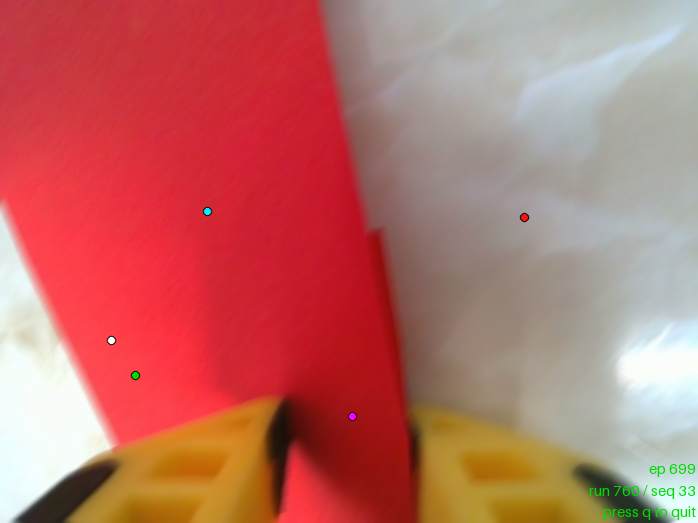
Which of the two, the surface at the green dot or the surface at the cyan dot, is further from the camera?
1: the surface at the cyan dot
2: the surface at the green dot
2
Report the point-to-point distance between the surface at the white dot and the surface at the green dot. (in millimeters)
11 mm
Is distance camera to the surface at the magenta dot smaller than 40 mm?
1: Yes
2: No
2
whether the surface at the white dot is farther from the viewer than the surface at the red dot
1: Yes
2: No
1
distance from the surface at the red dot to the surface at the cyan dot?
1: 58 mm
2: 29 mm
1
